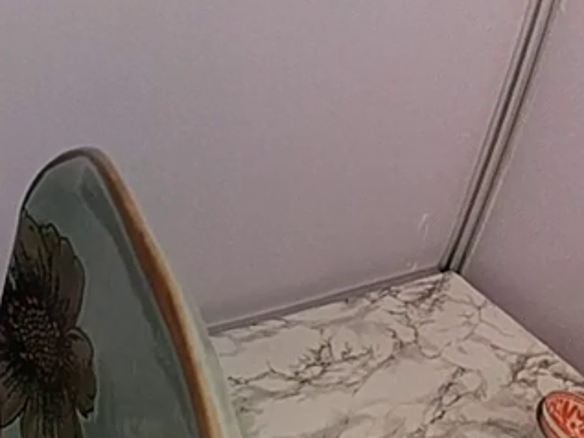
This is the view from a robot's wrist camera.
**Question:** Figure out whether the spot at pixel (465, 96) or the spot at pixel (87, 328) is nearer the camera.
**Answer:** spot at pixel (87, 328)

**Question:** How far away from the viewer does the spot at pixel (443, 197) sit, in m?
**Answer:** 0.916

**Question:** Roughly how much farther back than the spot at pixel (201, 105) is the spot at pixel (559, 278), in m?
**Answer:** 0.282

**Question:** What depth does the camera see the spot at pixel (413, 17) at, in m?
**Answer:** 0.698

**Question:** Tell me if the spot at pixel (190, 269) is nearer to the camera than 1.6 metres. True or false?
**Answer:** True

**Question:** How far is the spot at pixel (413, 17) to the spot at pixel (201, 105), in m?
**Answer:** 0.284

